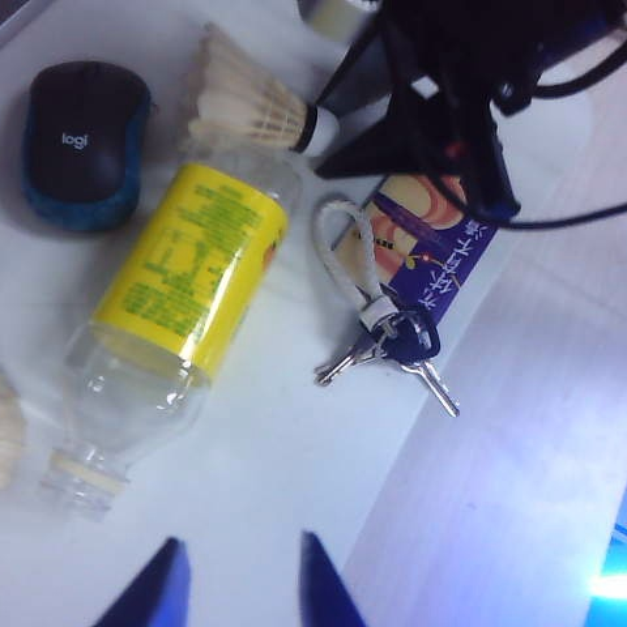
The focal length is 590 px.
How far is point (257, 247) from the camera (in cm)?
25.8
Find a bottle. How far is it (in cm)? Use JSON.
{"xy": [143, 362], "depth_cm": 23.3}
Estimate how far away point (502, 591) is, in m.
0.342
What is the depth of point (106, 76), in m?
0.302
